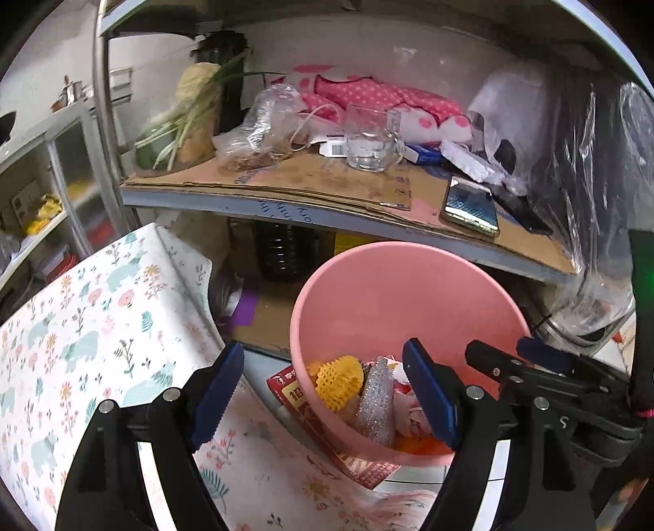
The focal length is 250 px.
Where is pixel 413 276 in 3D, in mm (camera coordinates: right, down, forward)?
(98, 12, 277)

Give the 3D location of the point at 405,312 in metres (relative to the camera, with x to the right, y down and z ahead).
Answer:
(0.099, 0.058, 0.302)

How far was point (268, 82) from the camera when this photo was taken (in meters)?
0.481

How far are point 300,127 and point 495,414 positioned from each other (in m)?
0.425

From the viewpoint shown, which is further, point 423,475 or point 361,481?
point 423,475

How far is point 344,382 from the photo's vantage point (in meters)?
0.266

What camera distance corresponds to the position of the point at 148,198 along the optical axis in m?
0.365

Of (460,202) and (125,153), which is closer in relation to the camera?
(460,202)

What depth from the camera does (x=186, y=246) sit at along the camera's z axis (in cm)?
34.7

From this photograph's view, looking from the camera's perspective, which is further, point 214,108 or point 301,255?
point 301,255

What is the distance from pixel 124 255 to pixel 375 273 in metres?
0.311

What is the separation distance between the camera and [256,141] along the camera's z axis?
307 millimetres

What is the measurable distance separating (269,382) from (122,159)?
1.689 feet

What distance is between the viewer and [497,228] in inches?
9.63

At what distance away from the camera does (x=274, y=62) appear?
47.5 centimetres

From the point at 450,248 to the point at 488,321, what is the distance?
101mm

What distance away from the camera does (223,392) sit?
84mm
